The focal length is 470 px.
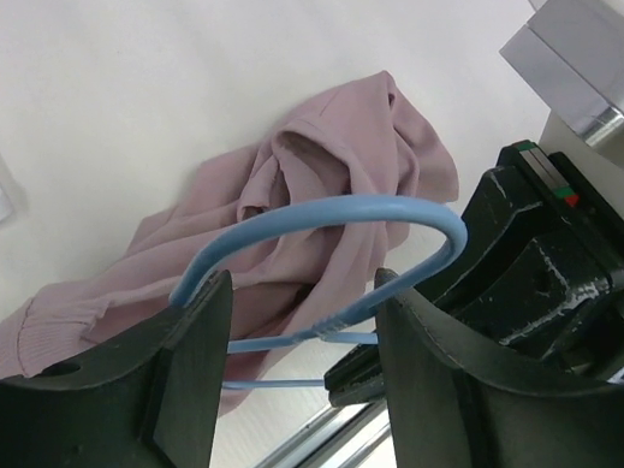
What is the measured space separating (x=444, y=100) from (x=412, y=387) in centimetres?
42.3

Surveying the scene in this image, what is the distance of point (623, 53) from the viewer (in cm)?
10.5

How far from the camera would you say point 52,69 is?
333 millimetres

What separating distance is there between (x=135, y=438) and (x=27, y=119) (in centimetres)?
32.5

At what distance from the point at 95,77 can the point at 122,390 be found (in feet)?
1.124

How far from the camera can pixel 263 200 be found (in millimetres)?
316

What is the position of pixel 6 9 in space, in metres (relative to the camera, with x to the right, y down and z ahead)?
(-0.225, -0.166, 0.331)

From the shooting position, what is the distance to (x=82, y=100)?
0.336m

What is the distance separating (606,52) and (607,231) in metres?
0.063

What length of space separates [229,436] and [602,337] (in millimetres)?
240

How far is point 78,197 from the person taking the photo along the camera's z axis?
12.57 inches

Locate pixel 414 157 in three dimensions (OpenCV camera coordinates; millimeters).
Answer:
(86, -65, 396)

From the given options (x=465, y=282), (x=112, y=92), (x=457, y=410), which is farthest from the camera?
(x=112, y=92)

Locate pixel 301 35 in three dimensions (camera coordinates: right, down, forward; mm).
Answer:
(-10, -182, 425)

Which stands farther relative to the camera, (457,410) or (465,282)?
(465,282)

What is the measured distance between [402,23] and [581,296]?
41.3 centimetres

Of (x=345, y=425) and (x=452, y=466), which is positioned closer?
(x=452, y=466)

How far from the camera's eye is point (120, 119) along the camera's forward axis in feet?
1.127

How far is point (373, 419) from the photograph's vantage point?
0.360 m

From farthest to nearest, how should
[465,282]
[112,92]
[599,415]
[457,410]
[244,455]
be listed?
[112,92] → [244,455] → [465,282] → [457,410] → [599,415]

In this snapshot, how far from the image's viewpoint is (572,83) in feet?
0.370

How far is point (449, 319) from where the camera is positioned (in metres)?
0.103

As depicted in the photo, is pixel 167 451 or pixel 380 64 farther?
pixel 380 64
